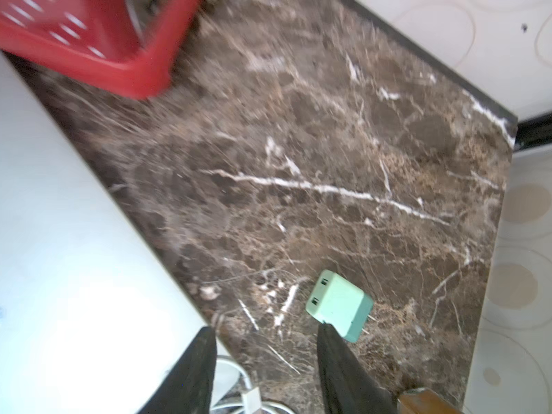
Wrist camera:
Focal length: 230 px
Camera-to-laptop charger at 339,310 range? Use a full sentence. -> The camera is separated from the laptop charger at 339,310 by 20.2 cm.
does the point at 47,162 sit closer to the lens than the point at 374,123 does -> yes
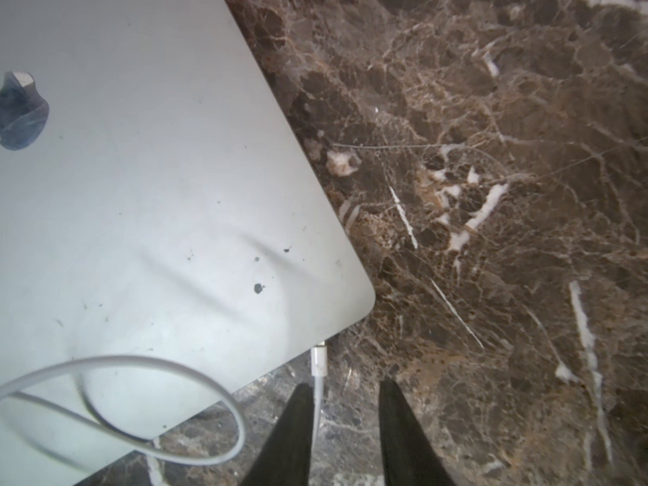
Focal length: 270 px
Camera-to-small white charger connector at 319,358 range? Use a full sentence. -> The camera is separated from the small white charger connector at 319,358 by 12.8 cm.
